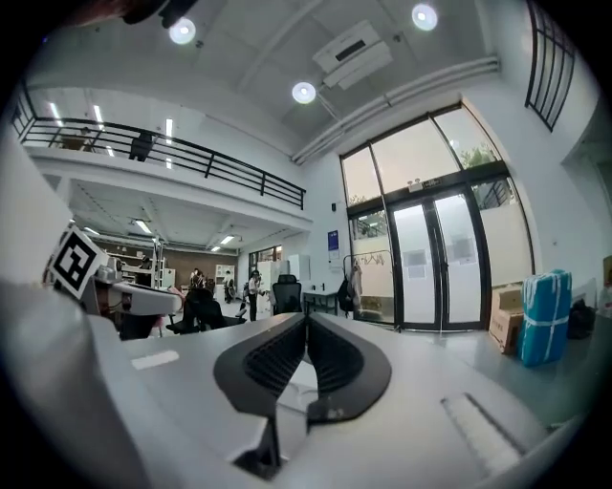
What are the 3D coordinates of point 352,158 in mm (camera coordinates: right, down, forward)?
(1156, -2208, 3372)

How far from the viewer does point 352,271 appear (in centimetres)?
263.1

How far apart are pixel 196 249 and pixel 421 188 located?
7.760 meters

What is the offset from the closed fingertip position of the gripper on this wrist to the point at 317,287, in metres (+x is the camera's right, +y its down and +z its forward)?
(0.238, 1.017, 3.219)

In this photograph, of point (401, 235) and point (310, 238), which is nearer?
point (401, 235)

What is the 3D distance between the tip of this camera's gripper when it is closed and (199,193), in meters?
2.779

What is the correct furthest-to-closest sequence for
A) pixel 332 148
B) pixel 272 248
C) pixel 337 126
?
pixel 272 248 → pixel 332 148 → pixel 337 126

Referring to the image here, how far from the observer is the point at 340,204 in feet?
10.503

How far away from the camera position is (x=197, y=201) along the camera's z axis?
1983 millimetres

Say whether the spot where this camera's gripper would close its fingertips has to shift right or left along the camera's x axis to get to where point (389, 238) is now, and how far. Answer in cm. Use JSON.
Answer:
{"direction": "right", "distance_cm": 154.8}

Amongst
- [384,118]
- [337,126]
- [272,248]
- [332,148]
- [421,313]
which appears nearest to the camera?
[421,313]

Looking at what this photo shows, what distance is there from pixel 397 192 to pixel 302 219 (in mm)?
2237

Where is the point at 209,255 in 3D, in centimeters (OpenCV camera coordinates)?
(-417.6, 56.9, 540.8)

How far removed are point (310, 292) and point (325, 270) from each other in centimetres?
60.7

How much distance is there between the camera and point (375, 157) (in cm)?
289.1

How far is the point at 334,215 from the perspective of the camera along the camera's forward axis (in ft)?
10.750

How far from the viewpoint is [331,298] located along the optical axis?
9.499 ft

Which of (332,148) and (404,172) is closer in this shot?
(404,172)

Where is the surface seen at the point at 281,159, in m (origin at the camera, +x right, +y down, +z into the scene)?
(-0.764, -2.366, 3.771)

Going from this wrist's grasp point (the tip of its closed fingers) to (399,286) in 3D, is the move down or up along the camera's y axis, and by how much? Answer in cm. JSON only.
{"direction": "down", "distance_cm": 74.7}

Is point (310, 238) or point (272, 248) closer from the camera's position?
point (310, 238)

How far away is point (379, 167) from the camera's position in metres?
2.810

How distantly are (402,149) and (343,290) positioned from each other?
321.4 cm

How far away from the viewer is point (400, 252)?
2.384 m

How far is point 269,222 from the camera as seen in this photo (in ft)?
9.965

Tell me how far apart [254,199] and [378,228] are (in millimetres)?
2555

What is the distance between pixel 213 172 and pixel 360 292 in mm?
3695
